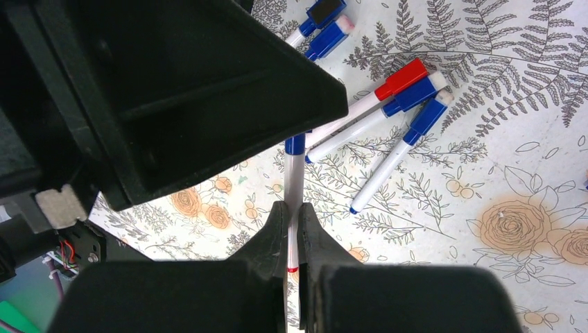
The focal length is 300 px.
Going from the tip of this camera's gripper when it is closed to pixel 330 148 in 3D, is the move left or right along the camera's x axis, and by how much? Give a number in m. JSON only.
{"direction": "right", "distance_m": 0.026}

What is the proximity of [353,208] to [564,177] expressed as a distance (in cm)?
13.7

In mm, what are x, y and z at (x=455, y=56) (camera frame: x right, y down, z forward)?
(100, -71, 186)

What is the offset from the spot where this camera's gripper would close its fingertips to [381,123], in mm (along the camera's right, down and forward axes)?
(62, -52, 68)

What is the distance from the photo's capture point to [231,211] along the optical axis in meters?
0.299

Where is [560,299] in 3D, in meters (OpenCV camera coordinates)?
(0.187, 0.092, 0.211)

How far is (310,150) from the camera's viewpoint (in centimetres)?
23.7

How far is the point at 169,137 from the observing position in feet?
0.299

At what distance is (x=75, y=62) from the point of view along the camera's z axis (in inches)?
2.55

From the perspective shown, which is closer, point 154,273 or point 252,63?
point 154,273

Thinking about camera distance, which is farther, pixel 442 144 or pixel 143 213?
pixel 143 213

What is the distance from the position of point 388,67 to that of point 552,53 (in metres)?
0.090

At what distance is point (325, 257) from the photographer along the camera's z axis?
0.081 meters

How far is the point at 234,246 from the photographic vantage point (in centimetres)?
31.4

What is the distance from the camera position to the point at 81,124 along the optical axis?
69mm

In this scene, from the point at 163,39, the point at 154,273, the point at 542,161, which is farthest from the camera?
the point at 542,161

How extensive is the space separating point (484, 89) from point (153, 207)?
33.6 cm

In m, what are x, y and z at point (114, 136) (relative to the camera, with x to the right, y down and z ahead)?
(-0.044, -0.008, 0.073)

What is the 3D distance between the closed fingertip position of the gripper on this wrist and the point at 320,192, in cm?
10.7

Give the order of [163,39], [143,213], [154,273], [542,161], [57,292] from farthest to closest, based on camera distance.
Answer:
[57,292] > [143,213] > [542,161] > [163,39] > [154,273]

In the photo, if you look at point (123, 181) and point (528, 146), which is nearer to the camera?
point (123, 181)

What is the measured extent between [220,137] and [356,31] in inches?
5.86

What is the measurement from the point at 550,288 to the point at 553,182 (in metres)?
0.080

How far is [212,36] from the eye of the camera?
89mm

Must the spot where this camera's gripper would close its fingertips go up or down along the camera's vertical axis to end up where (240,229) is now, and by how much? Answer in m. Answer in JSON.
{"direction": "down", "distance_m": 0.041}

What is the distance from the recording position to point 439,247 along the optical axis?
231 mm

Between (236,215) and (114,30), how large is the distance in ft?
0.774
